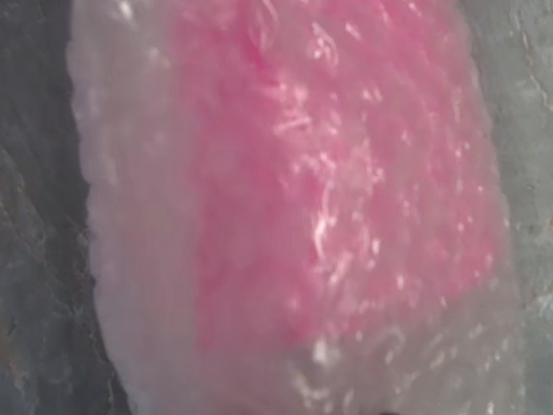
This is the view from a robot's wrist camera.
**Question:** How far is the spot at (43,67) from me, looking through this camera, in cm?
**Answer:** 19.3 cm

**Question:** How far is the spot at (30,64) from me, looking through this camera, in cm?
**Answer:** 19.4 cm

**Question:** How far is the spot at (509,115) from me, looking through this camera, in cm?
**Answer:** 16.1 cm

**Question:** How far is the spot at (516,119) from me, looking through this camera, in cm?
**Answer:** 16.0 cm

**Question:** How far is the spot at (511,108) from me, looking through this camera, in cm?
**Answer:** 16.0 cm

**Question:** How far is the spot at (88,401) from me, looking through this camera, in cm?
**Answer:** 21.3 cm

